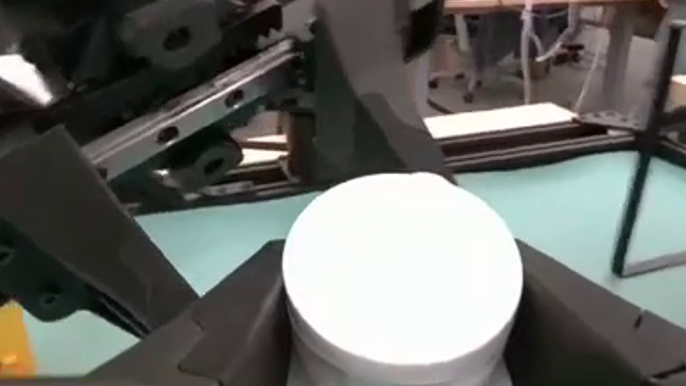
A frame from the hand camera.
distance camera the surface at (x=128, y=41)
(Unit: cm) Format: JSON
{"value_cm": 12.6}

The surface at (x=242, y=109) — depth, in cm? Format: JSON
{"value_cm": 15.7}

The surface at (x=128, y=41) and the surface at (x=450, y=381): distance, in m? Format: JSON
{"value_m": 0.098}

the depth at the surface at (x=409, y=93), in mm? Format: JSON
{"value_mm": 138}

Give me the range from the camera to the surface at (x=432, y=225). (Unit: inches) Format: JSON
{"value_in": 3.7}

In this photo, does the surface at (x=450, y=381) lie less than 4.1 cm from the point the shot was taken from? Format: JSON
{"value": false}

